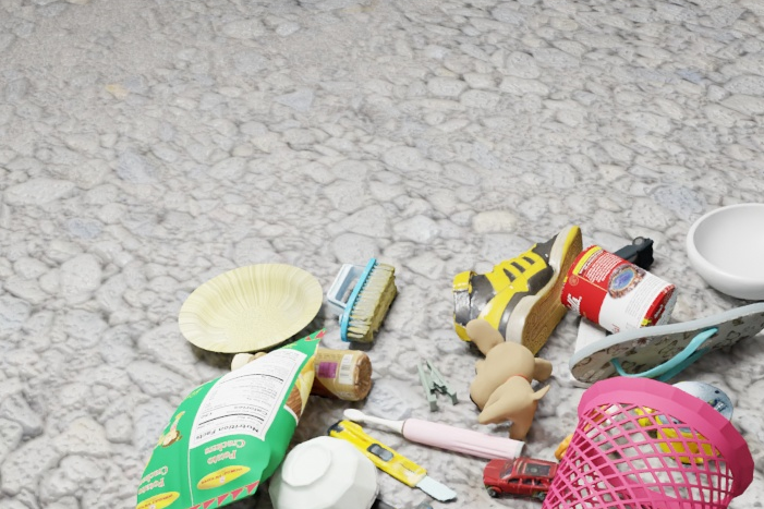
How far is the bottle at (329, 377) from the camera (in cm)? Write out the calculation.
Edge pixels: (230, 365), (371, 378)
True size across the view ≈ 16.9 cm
Size in the image = √((371 - 230)² + (378 - 365)²) = 142 px
Focal length ≈ 1000 px
Depth = focal length · true size / size in the image = 1000 · 16.9 / 142 = 119.0 cm
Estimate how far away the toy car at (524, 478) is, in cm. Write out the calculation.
Edge pixels: (483, 470), (555, 476)
True size across the view ≈ 7.7 cm
Size in the image = √((555 - 483)² + (476 - 470)²) = 72 px
Depth = focal length · true size / size in the image = 1000 · 7.7 / 72 = 106.9 cm
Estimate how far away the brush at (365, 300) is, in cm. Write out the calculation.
Edge pixels: (370, 258), (370, 343)
True size across the view ≈ 10.9 cm
Size in the image = 343 - 258 = 85 px
Depth = focal length · true size / size in the image = 1000 · 10.9 / 85 = 128.2 cm
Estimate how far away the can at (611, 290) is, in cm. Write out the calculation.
Edge pixels: (569, 270), (668, 321)
True size across the view ≈ 13.6 cm
Size in the image = √((668 - 569)² + (321 - 270)²) = 111 px
Depth = focal length · true size / size in the image = 1000 · 13.6 / 111 = 122.5 cm
